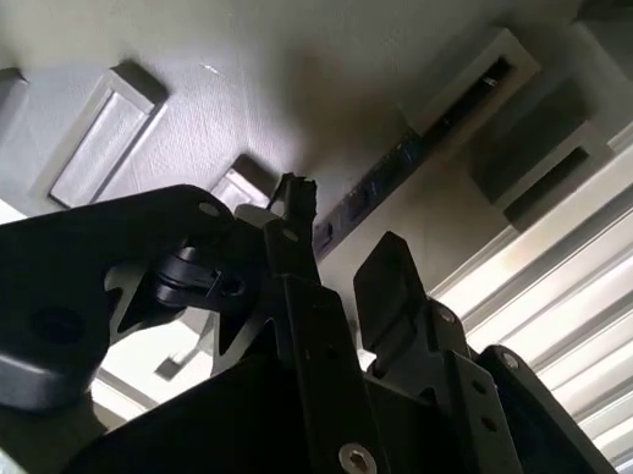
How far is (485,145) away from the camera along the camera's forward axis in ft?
0.535

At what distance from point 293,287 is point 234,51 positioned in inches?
3.75

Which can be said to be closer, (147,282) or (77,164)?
(147,282)

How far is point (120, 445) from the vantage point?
0.059 meters

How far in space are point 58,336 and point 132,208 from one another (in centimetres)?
3.7

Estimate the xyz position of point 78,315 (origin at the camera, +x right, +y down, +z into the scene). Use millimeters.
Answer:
(-34, 11, 69)

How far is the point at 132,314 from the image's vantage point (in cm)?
9.2

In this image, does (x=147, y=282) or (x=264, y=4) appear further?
(x=264, y=4)

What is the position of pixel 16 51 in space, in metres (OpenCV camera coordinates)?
(-0.097, -0.060, 0.157)

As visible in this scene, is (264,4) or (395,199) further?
(395,199)

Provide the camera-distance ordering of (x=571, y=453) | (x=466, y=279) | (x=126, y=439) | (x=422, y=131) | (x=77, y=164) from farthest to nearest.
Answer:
(x=466, y=279) → (x=77, y=164) → (x=422, y=131) → (x=571, y=453) → (x=126, y=439)

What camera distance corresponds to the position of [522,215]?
151 millimetres

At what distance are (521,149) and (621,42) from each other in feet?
0.131

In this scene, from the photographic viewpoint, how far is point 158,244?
0.308ft

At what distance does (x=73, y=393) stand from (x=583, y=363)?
0.213 m

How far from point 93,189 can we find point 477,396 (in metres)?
0.145

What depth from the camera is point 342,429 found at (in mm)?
66

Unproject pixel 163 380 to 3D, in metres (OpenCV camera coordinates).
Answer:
(-0.072, 0.067, 0.225)

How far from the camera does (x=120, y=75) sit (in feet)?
0.499

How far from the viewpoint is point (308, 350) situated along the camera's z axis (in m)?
0.077

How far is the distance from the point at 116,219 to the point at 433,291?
13.8 cm

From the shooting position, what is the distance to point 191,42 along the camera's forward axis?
0.153m

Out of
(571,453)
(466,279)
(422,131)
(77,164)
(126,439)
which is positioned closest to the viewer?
(126,439)
